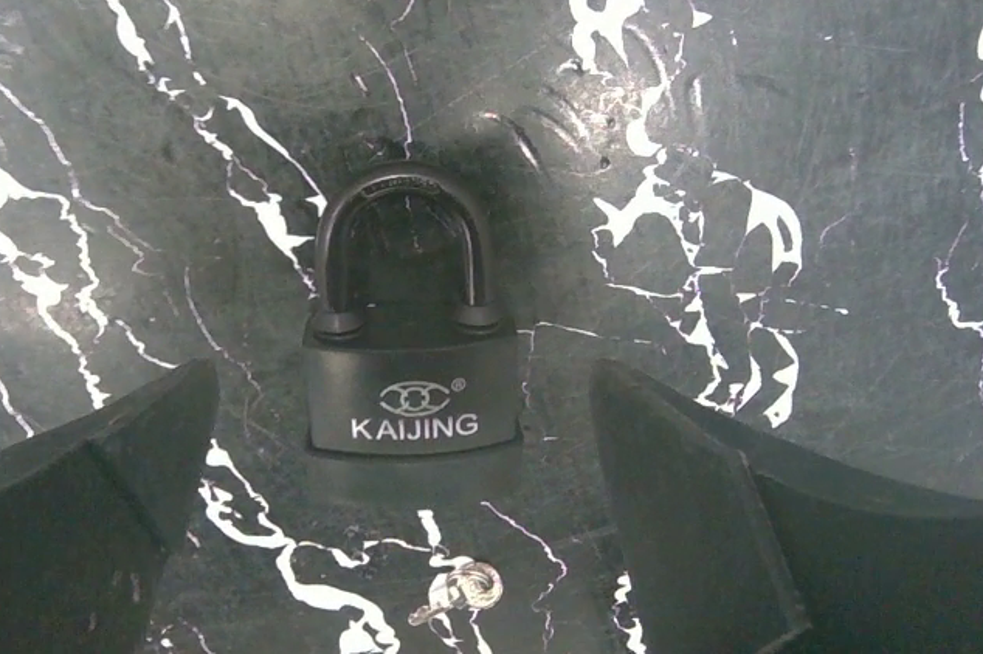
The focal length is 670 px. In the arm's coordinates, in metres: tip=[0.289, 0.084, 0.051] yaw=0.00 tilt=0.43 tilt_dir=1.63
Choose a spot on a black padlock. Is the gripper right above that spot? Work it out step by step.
Black padlock: at (413, 363)
Going straight down, the gripper lands at: (404, 353)
Gap right in the picture ~ 0.002 m
Gap up in the picture ~ -0.002 m
Picture right, in the arm's axes = (cos(yaw), sin(yaw)) = (cos(0.00), sin(0.00)) = (1.000, 0.000)
Picture up, in the arm's axes = (-sin(yaw), cos(yaw)) = (0.000, 1.000)
Move = gap right * picture right + gap up * picture up = 0.002 * (1.000, 0.000) + (-0.002) * (0.000, 1.000) = (0.002, -0.002) m
New position = tip + move = (0.289, 0.084) + (0.002, -0.002) = (0.291, 0.082) m
Distance to move = sqrt(0.002**2 + (-0.002)**2) = 0.003 m
Lined up (within 0.02 m)? 0.003 < 0.02, so yes
